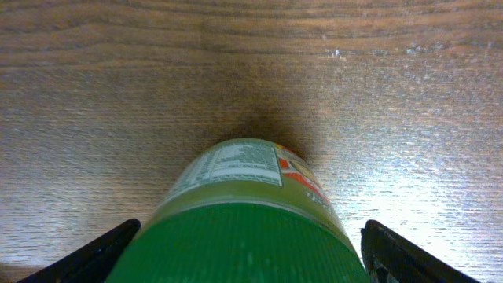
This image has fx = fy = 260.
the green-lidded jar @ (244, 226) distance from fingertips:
3.2 cm
